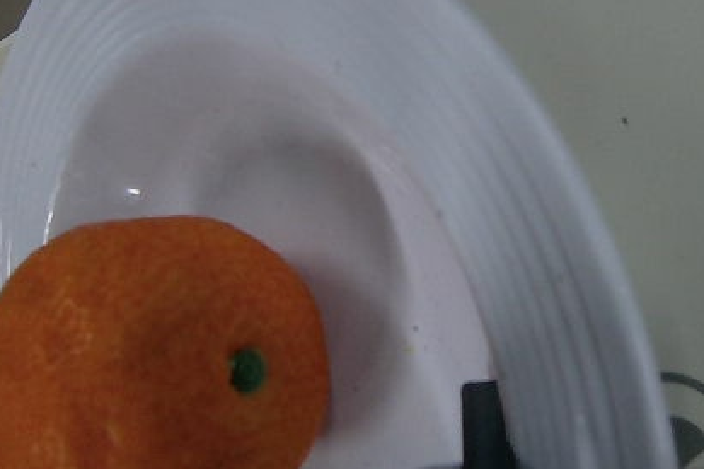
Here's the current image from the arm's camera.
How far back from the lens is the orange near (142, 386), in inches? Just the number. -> 8.0
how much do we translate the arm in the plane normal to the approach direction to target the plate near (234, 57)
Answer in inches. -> 2.6 to the left, then 3.0 up
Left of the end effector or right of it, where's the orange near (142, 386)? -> left
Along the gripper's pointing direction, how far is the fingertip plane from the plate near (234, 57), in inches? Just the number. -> 1.8
